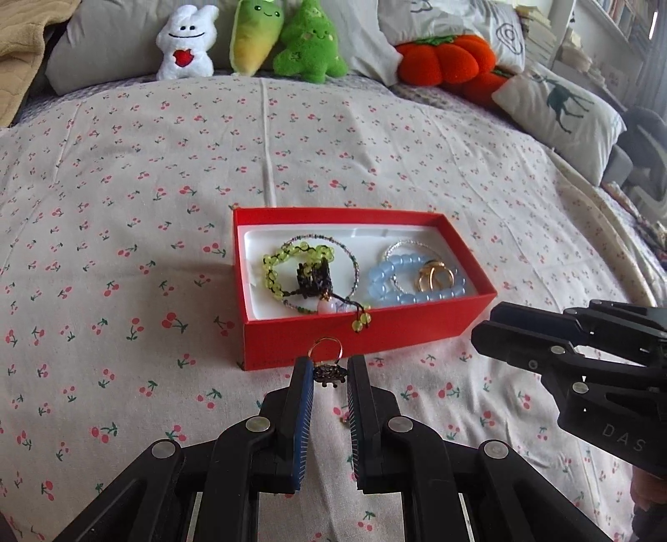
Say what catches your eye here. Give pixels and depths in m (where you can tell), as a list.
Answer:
- blue bead bracelet (400,292)
- green bead bracelet (288,261)
- open red box (375,334)
- dark ornament (329,373): 0.121 m

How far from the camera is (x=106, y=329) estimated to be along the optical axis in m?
0.171

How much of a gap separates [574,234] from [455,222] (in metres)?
0.270

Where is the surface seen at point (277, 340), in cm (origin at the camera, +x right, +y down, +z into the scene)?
(-3.1, 3.3, 16.5)

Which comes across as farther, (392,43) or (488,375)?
(392,43)

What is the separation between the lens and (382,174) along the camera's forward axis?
367mm

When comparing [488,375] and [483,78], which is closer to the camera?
[488,375]

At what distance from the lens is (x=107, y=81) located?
454 mm

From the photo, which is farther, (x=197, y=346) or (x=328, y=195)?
(x=328, y=195)

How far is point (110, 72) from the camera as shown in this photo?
436 mm

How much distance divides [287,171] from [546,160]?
57.5 cm

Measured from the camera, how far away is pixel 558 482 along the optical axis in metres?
0.151

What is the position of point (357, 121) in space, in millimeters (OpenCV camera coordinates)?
(35, -233, 407)

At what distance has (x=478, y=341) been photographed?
14.5 centimetres

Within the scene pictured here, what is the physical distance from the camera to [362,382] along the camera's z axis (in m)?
0.099

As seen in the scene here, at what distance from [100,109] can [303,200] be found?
1.189 feet

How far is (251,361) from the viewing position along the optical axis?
178 millimetres

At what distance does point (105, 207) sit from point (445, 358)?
1.140ft
